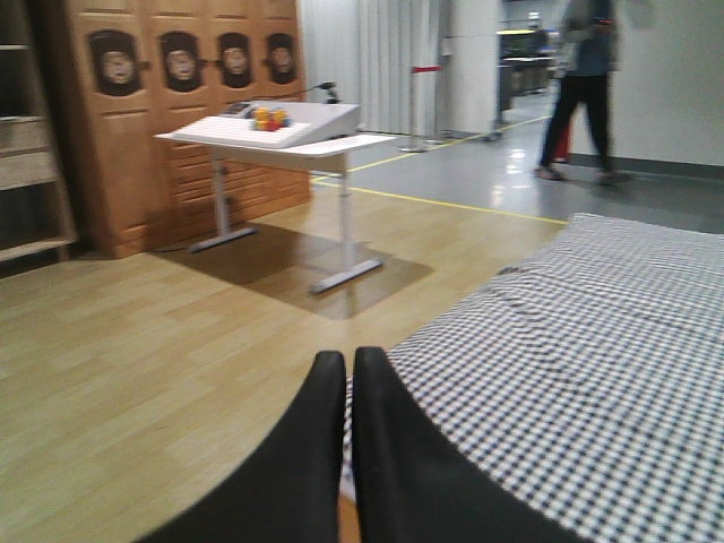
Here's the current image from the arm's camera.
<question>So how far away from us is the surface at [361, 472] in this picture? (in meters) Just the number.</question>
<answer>0.08</answer>
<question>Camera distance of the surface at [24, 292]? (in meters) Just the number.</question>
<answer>2.76</answer>
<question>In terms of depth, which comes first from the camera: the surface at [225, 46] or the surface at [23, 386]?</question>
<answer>surface at [23, 386]</answer>
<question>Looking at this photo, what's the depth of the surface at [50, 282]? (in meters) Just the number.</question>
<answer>2.88</answer>
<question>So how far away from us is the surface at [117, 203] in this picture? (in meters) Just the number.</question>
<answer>3.10</answer>
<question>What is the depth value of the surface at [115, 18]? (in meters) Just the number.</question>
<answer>2.92</answer>
